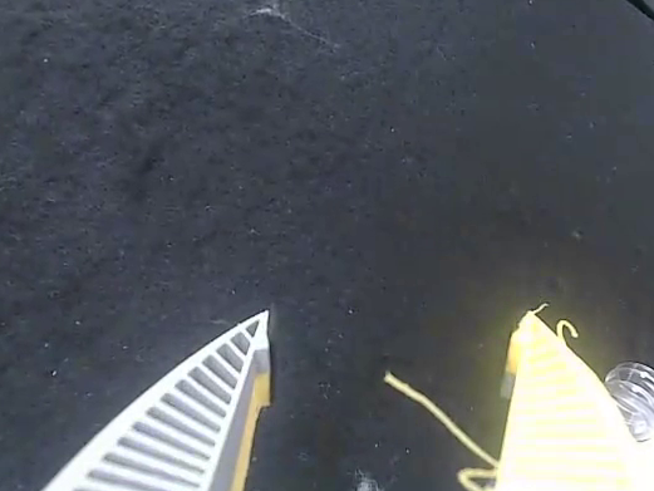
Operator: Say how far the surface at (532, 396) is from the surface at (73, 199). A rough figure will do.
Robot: 0.15 meters.
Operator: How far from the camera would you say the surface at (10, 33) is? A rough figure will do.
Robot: 0.21 meters.
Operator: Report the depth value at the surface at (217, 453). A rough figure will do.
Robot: 0.09 meters.
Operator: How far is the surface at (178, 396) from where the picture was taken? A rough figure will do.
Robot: 0.10 meters.
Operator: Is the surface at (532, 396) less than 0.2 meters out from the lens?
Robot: Yes.
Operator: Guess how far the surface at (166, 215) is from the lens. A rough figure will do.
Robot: 0.19 meters.
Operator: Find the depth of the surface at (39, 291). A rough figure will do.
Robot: 0.17 meters.
